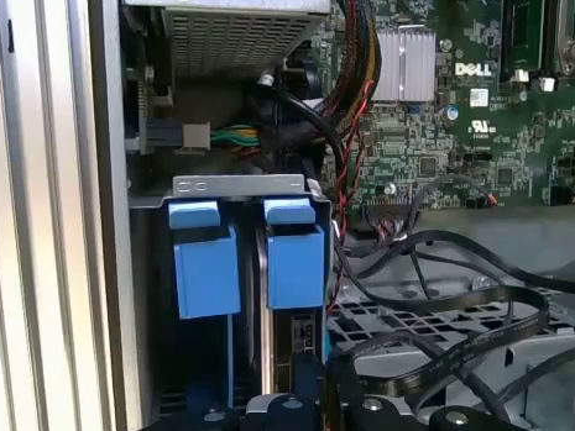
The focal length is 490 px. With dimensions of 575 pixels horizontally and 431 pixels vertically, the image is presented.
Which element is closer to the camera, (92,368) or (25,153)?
(25,153)

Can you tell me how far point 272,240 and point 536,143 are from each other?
0.254 meters

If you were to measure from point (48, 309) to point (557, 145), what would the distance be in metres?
0.358

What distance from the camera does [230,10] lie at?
14.9cm

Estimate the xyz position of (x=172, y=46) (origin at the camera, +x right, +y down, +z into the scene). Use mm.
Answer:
(-45, -67, 193)

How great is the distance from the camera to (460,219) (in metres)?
0.347

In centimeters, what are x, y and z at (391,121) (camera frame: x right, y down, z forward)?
(6.6, -6.0, 31.4)

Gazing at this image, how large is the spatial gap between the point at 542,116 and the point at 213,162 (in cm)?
23.9

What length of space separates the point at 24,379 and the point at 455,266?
0.977 ft

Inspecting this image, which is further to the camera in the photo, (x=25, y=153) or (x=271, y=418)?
(x=25, y=153)

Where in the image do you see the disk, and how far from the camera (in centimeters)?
(285,346), 17.9 centimeters

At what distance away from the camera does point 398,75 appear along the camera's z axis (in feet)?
1.001

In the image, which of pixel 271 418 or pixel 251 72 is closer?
pixel 271 418

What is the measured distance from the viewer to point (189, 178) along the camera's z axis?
0.525ft

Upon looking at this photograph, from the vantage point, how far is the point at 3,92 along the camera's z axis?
28.4 centimetres

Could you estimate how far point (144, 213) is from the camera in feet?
0.534

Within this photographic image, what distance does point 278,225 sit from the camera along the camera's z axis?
17.1cm

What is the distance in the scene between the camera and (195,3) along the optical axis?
146 mm
